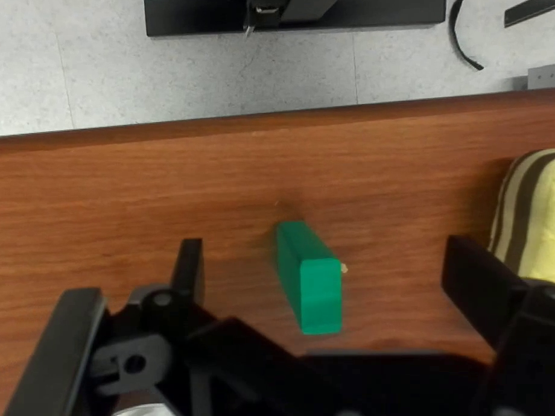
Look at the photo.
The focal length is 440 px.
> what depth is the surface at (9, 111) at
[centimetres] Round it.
91 centimetres or so.
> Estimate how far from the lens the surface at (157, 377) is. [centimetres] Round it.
11 centimetres, roughly.
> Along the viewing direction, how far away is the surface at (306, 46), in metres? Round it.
Somewhere near 0.96 metres.
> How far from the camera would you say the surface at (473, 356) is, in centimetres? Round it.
Roughly 24 centimetres.
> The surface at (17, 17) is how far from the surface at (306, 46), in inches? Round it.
They're about 24 inches apart.
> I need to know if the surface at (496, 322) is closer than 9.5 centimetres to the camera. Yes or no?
no
